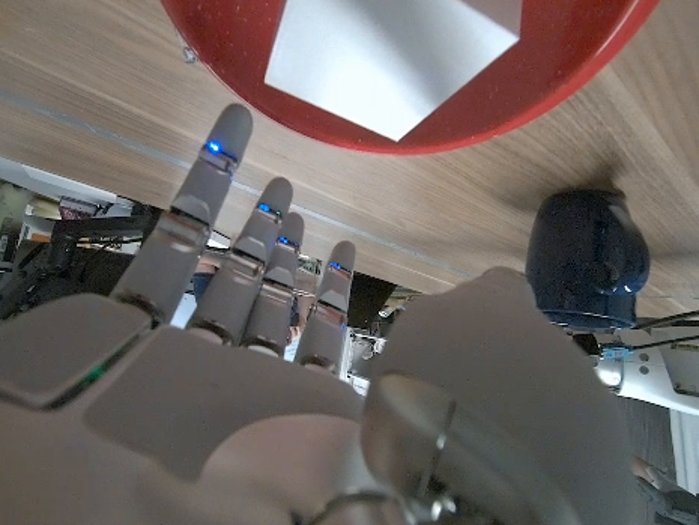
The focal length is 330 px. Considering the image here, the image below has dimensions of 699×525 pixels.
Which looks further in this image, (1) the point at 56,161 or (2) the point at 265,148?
(1) the point at 56,161

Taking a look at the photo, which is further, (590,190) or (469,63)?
(590,190)

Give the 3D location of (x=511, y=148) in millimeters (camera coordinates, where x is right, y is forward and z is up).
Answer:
(123, 270, 81)

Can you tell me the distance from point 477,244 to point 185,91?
411 mm

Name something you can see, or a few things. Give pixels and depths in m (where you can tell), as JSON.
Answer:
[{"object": "bowl", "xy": [298, 104]}, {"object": "cube", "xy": [391, 47]}, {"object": "mug", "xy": [587, 250], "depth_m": 0.284}]

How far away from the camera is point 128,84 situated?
0.858 ft

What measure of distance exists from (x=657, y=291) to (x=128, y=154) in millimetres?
795

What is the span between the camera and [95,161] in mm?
431

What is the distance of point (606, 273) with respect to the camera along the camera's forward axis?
273 millimetres

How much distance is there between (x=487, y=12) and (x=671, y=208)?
330mm

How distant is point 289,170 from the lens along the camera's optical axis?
1.204 ft

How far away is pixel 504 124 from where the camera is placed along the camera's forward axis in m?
0.164

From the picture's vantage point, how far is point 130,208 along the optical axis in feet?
2.685

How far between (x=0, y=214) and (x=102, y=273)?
0.319 metres

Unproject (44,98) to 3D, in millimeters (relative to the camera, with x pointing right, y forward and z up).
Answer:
(-293, 299, 145)

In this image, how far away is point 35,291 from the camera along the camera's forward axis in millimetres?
716

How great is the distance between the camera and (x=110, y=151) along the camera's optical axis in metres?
0.390

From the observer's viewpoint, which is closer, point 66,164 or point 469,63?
point 469,63
